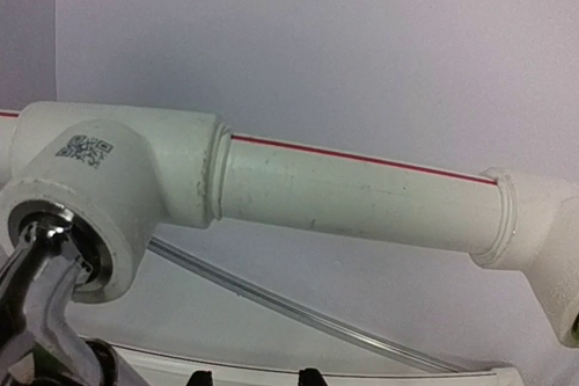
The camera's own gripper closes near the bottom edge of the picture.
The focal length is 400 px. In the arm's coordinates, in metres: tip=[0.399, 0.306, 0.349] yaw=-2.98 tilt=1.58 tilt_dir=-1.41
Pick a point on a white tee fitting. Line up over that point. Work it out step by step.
White tee fitting: at (564, 234)
Spot straight below the gripper: below the picture
Offset right in the picture ≈ 0.093 m
Offset up in the picture ≈ 0.021 m
Picture right, in the arm's axes = (cos(yaw), sin(yaw)) = (cos(-2.98), sin(-2.98)) = (-0.987, -0.161)
Picture up, in the arm's axes = (-sin(yaw), cos(yaw)) = (0.161, -0.987)
Move = offset right × picture right + offset up × picture up = 0.093 × (-0.987, -0.161) + 0.021 × (0.161, -0.987) = (-0.088, -0.036) m
Target = tip + move = (0.399, 0.306) + (-0.088, -0.036) = (0.311, 0.270) m
Length of the move = √((-0.088)² + (-0.036)²) = 0.095 m
Already lined up (within 0.02 m)? 0.095 ≥ 0.02, so no
